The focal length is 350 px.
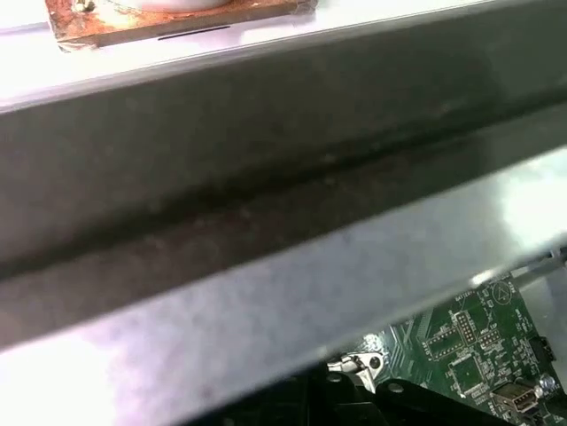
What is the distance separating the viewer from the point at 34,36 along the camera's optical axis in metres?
0.191

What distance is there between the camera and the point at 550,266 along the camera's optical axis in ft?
0.719

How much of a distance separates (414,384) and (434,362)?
0.273ft

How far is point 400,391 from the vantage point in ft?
0.333

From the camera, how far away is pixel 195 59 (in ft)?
0.683

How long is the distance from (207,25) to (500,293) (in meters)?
0.229

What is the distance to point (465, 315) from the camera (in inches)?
7.29

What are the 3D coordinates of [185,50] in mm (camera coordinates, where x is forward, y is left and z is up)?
(207, 57, 99)

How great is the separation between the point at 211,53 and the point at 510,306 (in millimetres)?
225

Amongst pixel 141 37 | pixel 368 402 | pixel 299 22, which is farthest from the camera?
pixel 299 22

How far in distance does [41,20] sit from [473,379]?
30.1 centimetres

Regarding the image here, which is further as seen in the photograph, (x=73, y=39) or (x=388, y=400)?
(x=73, y=39)

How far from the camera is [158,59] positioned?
0.202 metres

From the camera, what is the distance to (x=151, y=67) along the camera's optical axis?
20.1 cm

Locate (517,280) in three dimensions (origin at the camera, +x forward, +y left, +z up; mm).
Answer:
(214, -145, -39)

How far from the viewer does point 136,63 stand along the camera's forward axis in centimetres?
19.9

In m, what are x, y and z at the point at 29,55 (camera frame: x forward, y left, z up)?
(0.188, 0.137, 0.087)

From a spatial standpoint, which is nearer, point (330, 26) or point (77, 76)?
point (77, 76)

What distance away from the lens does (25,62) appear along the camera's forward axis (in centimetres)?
18.7

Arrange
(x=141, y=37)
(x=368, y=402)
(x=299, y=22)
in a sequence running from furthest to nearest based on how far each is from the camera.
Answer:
(x=299, y=22) → (x=141, y=37) → (x=368, y=402)

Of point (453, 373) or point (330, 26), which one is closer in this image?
point (453, 373)

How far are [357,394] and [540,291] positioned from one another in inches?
7.01

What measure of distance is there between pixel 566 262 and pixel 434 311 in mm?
110
